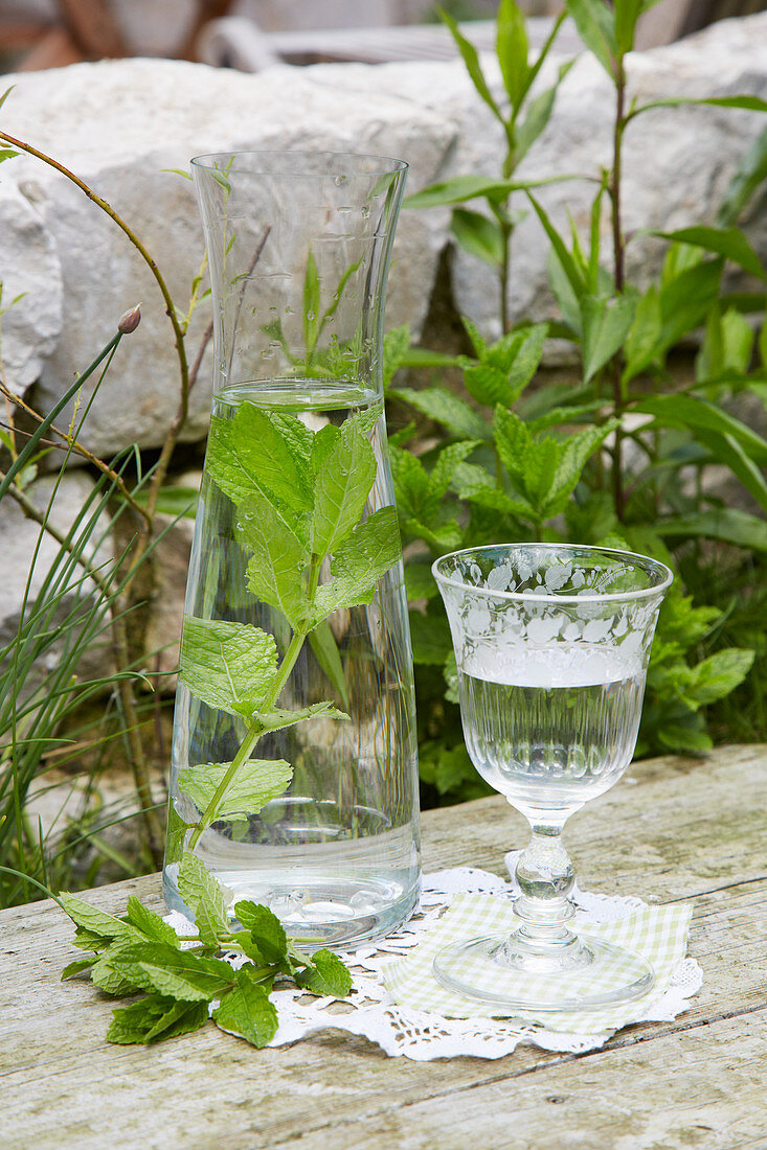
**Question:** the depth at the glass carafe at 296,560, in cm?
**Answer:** Approx. 59.3 cm

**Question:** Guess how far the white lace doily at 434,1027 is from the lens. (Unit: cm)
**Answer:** Approx. 59.0 cm

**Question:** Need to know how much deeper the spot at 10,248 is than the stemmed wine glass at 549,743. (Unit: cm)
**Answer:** Approx. 26.5 cm

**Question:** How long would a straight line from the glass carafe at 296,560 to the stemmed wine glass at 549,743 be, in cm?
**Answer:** Approx. 10.2 cm

